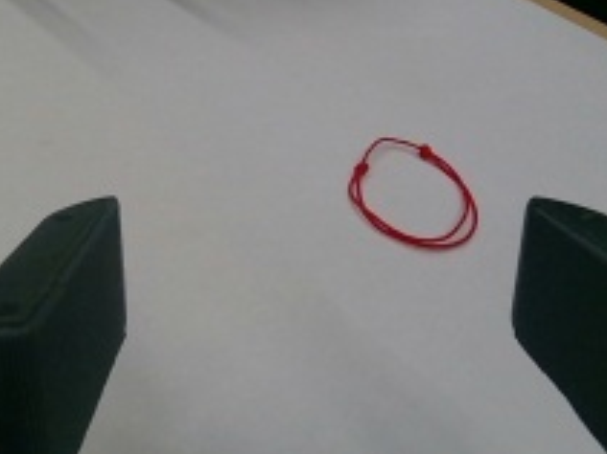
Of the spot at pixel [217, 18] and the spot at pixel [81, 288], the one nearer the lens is the spot at pixel [81, 288].
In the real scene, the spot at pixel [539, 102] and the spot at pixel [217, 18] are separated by 16.9 cm, point to point.
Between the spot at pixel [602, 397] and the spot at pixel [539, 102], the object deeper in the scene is the spot at pixel [539, 102].
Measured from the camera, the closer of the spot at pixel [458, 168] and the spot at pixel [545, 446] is the spot at pixel [545, 446].
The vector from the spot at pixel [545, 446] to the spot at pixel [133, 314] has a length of 11.5 cm.
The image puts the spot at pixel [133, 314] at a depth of 16.6 cm.
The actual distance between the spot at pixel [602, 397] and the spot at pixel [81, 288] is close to 6.9 cm.
